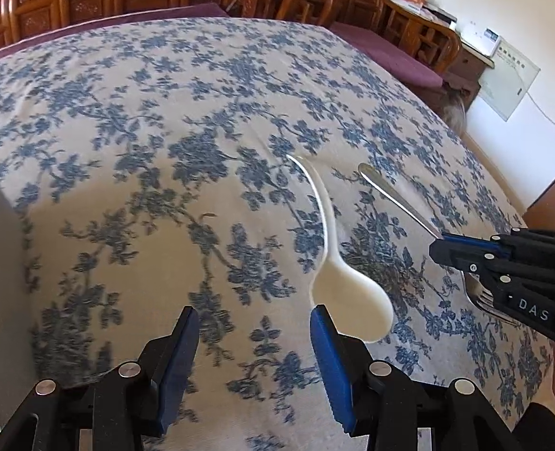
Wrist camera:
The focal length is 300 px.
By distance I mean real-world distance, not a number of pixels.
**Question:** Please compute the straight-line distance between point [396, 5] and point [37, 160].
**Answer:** Approximately 163 cm

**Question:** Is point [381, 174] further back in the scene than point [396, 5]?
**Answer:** No

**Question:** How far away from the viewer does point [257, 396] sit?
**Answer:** Approximately 14 cm

